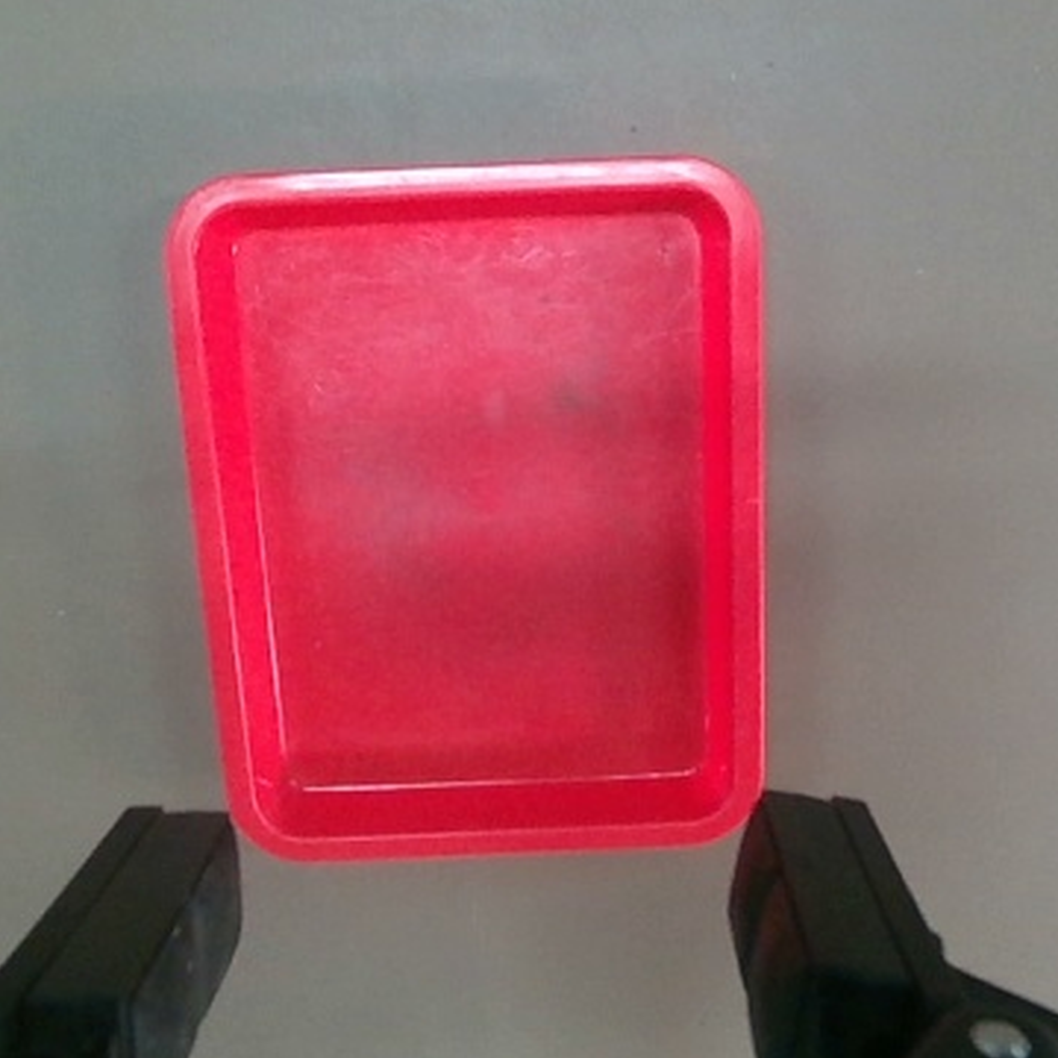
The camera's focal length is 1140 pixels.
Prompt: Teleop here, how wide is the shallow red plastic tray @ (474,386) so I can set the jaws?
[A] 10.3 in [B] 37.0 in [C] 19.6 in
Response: [A] 10.3 in

